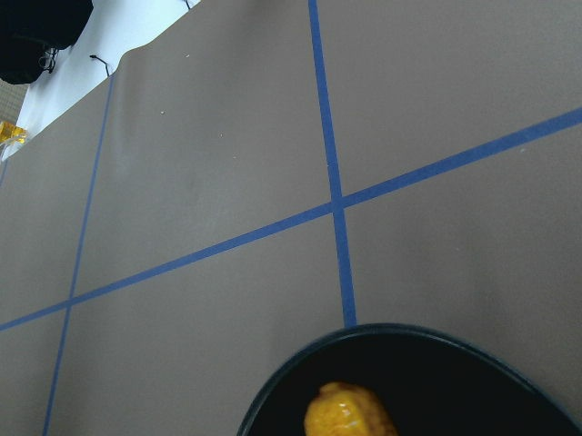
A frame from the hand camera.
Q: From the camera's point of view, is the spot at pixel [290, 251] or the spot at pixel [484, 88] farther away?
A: The spot at pixel [290, 251]
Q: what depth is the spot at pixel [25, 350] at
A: ~53.2 centimeters
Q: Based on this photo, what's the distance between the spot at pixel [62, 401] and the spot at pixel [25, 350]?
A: ~12.2 centimeters
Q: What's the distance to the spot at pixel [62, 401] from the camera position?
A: ~45.5 centimeters
